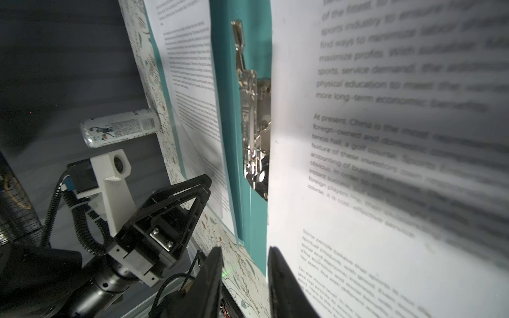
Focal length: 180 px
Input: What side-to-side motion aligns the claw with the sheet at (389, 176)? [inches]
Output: right 2.7
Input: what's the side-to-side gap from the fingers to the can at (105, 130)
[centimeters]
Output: left 28.6
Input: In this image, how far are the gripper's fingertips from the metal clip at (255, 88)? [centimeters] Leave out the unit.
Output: 9.2
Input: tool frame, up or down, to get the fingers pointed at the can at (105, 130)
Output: down
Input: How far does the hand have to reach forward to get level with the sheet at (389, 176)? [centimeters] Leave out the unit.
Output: 0.7
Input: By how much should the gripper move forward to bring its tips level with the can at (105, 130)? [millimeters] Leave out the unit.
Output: 293
